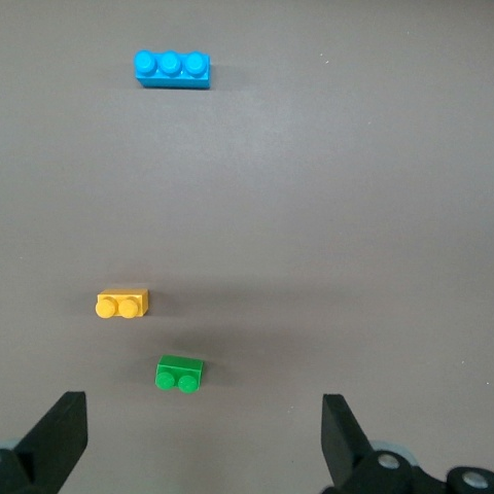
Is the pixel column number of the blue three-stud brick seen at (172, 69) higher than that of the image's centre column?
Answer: No.
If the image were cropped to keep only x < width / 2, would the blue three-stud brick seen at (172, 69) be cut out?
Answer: No.
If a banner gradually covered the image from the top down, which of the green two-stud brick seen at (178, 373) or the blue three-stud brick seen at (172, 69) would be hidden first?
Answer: The blue three-stud brick.
